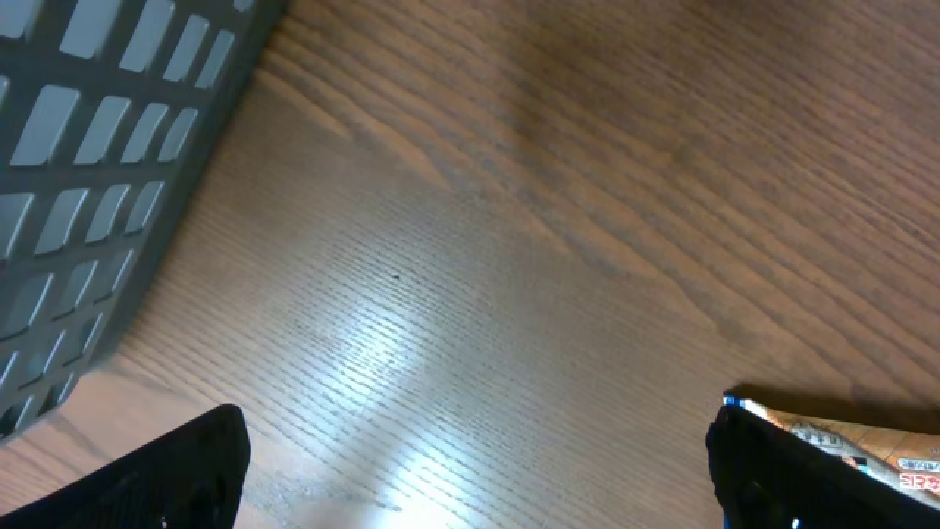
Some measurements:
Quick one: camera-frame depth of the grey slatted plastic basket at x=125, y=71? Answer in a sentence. I'd estimate 6.0 in.
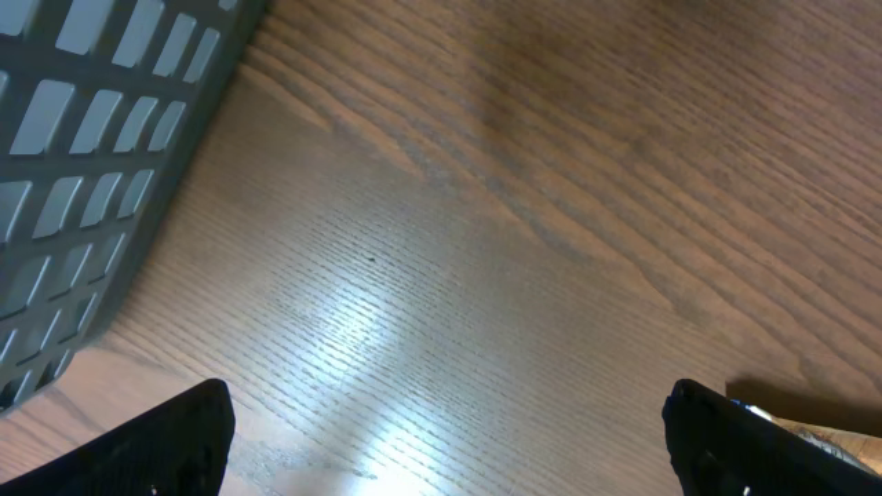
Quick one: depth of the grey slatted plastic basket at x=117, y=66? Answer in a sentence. I'd estimate 6.0 in.
